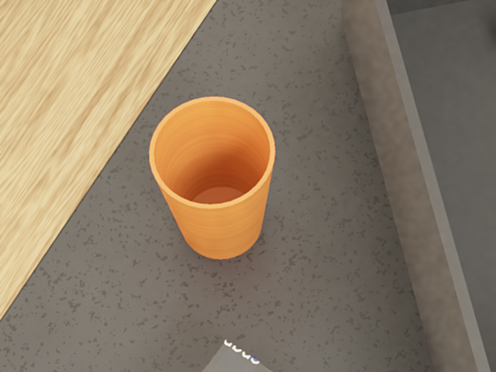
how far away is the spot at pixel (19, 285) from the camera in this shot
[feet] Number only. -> 7.3
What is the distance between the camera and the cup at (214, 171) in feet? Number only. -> 4.0
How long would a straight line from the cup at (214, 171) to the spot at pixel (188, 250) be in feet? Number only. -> 0.2
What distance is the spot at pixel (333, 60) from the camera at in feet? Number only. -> 4.2
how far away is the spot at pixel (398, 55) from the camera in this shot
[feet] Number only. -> 3.5
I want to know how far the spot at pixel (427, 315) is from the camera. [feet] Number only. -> 3.8
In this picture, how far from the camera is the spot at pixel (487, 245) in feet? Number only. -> 3.9
